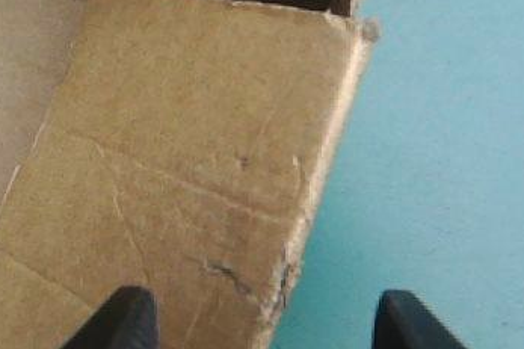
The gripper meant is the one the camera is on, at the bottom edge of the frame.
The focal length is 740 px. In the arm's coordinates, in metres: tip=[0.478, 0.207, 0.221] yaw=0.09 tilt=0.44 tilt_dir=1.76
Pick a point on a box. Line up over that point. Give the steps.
Box: at (43, 94)
Going straight down, the gripper lands at: (274, 271)
Offset right in the image ≈ -0.079 m
Offset up in the image ≈ 0.058 m
Image right, in the arm's axes = (cos(yaw), sin(yaw)) = (cos(0.09), sin(0.09)) = (0.996, 0.090)
Image up, in the arm's axes = (-sin(yaw), cos(yaw)) = (-0.090, 0.996)
Move = offset right × image right + offset up × image up = -0.079 × (0.996, 0.090) + 0.058 × (-0.090, 0.996) = (-0.084, 0.051) m
Target = tip + move = (0.478, 0.207) + (-0.084, 0.051) = (0.394, 0.258) m
Length of the move = √((-0.084)² + 0.051²) = 0.098 m
Lined up before moving (within 0.02 m)? 0.098 ≥ 0.02, so no
